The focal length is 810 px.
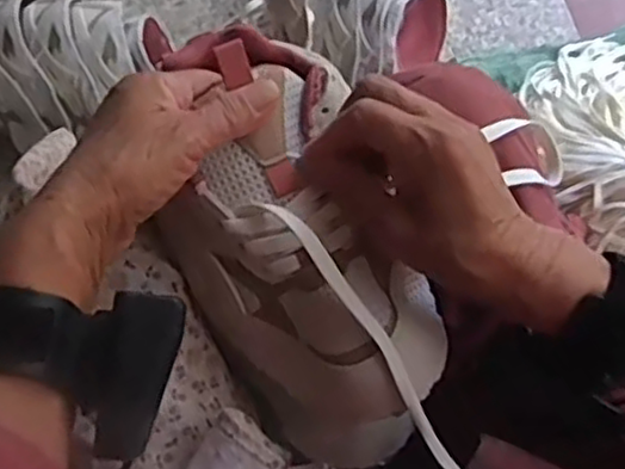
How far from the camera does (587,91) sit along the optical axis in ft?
3.09

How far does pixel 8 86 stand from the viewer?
835mm

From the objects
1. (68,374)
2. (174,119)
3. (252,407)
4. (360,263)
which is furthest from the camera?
(252,407)

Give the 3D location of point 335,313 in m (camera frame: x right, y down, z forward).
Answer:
(0.012, 0.040, 0.410)

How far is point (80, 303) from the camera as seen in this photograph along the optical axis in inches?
13.83

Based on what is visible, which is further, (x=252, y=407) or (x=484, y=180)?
(x=252, y=407)

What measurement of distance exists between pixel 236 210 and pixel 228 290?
5.2 centimetres

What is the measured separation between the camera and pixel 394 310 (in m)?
0.42

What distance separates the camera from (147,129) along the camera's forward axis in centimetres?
36.7

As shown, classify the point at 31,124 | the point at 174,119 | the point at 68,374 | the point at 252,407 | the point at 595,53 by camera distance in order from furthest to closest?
the point at 595,53 > the point at 31,124 > the point at 252,407 > the point at 174,119 > the point at 68,374

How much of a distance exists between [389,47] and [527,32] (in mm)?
263

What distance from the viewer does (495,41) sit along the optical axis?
1037mm

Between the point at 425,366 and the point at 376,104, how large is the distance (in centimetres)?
13.7

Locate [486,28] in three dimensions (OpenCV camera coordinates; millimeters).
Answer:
(223, -266, 1042)

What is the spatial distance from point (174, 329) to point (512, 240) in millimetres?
164

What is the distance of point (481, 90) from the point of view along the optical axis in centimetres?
50.6

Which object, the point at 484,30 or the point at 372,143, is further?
the point at 484,30

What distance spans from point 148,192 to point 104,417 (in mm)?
99

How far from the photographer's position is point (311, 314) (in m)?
0.42

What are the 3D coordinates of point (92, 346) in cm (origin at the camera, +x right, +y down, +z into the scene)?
(-9.3, 4.8, 34.1)

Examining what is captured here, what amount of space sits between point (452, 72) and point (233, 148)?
0.539ft

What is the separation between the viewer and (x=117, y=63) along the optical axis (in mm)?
850

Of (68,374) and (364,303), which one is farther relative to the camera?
(364,303)
